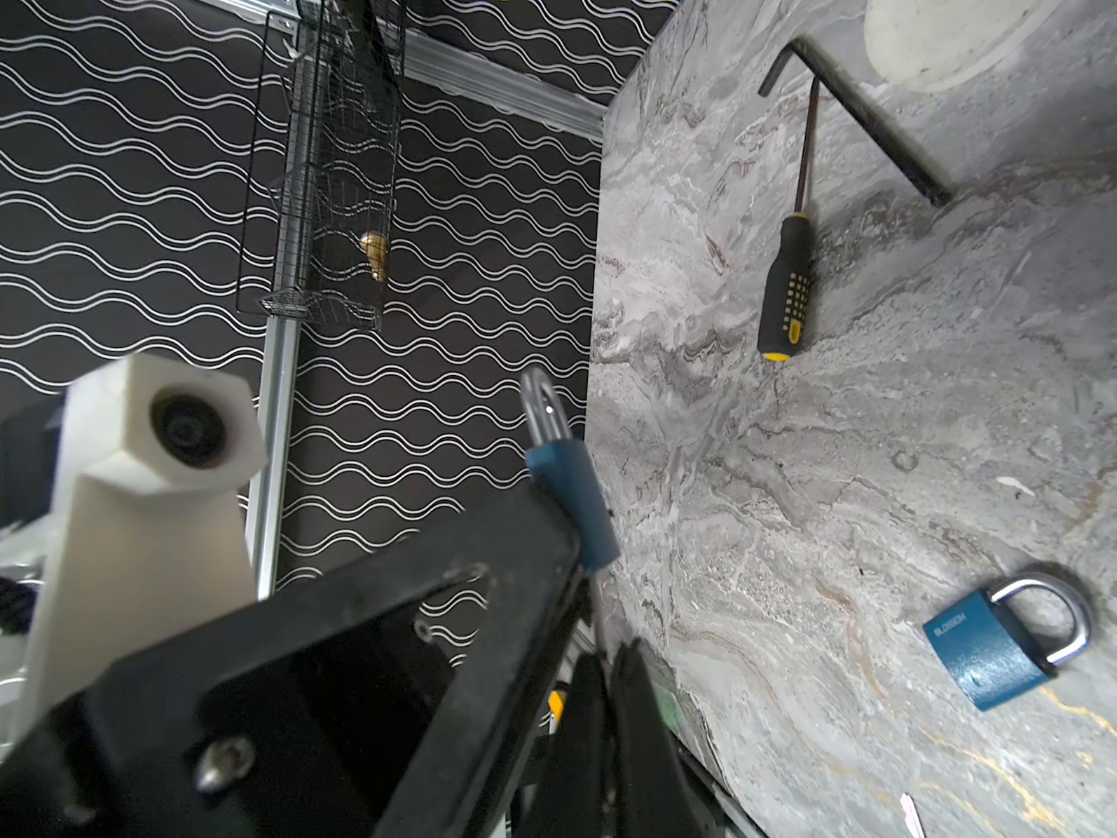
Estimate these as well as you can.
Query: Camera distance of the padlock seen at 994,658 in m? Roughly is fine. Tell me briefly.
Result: Looks like 0.20 meters.
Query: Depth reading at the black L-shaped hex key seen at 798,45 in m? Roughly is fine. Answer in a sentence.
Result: I'd say 0.34 meters.
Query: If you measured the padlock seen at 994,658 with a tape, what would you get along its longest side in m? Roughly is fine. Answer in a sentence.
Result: I'd say 0.06 meters.
